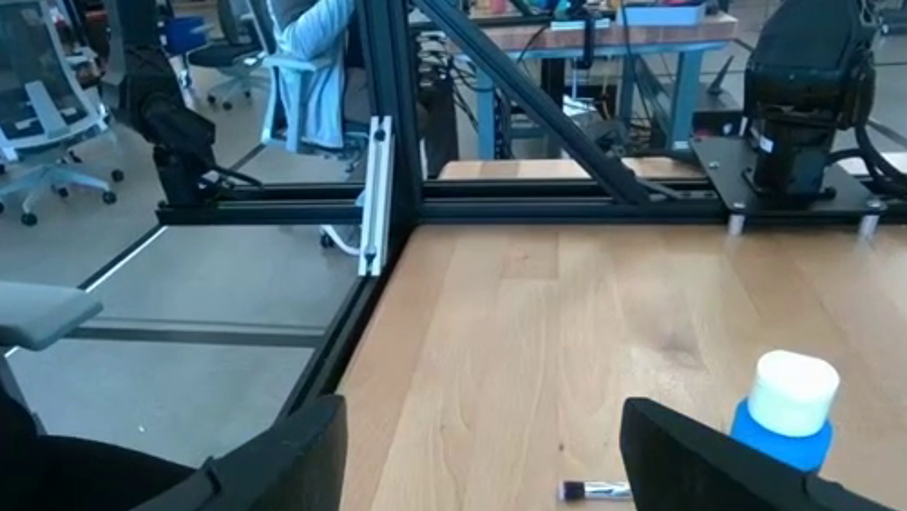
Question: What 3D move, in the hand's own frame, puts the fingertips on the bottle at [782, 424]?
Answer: 4.7 in to the right; 2.2 in down; 3.7 in forward

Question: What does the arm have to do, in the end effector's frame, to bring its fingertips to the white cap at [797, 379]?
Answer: 4.8 in to the right; 1.5 in down; 3.8 in forward

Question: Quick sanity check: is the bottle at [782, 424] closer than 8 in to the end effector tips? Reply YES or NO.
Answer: YES

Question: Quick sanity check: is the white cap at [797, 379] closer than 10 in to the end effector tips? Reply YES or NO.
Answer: YES

